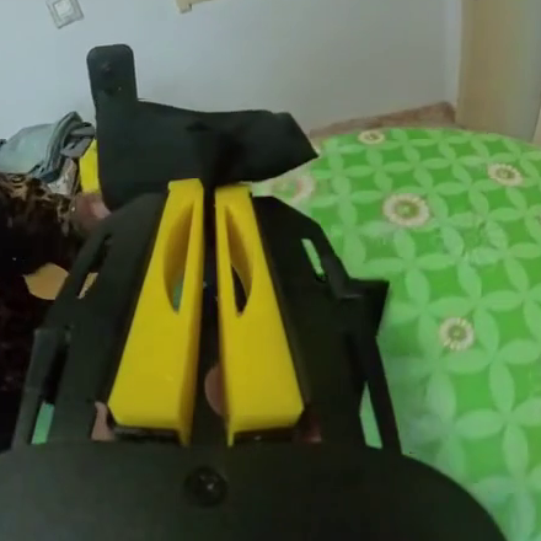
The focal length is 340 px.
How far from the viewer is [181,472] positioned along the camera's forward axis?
0.160ft

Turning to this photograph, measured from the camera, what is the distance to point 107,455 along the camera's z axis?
48 millimetres

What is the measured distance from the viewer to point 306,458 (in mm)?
54

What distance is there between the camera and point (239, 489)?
0.05 m

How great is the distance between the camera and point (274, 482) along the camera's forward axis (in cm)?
5.0

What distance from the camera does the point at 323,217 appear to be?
0.37m

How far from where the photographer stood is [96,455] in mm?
48
